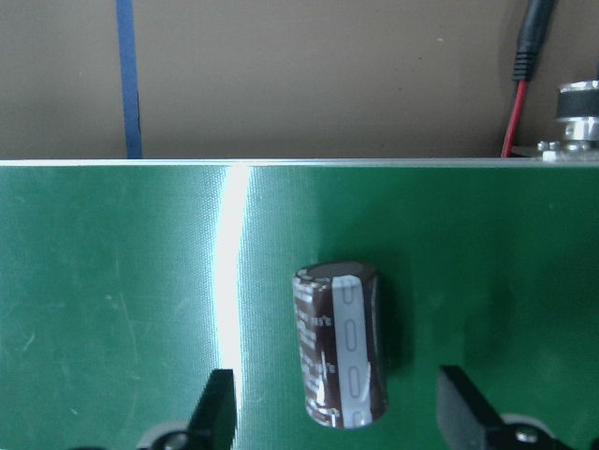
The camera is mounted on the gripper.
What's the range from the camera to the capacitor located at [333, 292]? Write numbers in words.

One hundred forty-seven millimetres

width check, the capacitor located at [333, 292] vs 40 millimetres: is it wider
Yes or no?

No

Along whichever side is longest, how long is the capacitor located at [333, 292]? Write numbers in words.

Fifty-nine millimetres

